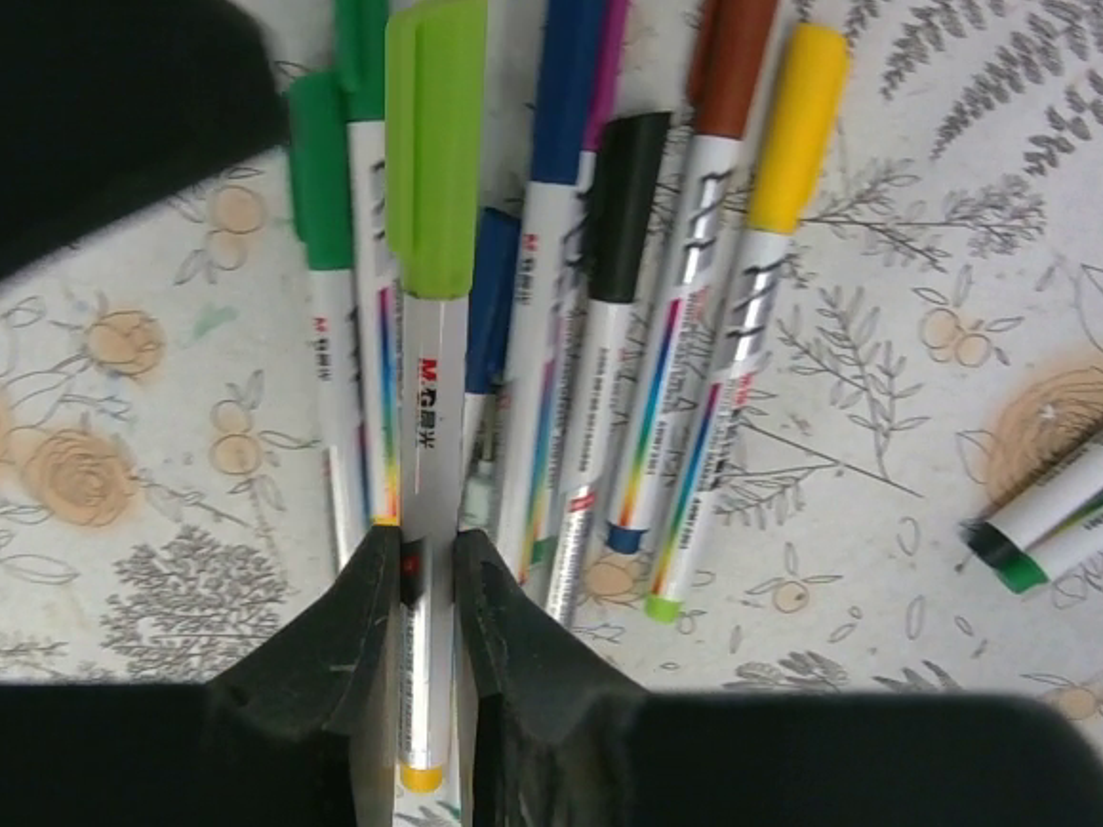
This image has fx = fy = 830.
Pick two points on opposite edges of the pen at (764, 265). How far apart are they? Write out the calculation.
True span ≈ 13.8 cm
Edge pixels: (675, 618), (824, 29)
Span in pixels = √((824 - 675)² + (618 - 29)²) = 608 px
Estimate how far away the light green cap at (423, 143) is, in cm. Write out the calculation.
True span ≈ 1.3 cm
Edge pixels: (387, 143), (478, 145)
Span in pixels = √((478 - 387)² + (145 - 143)²) = 91 px
Depth = focal length × true span / span in pixels = 830 × 1.3 / 91 = 11.9 cm
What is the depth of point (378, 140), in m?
0.178
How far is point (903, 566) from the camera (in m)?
0.216
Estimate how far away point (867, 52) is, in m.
0.178
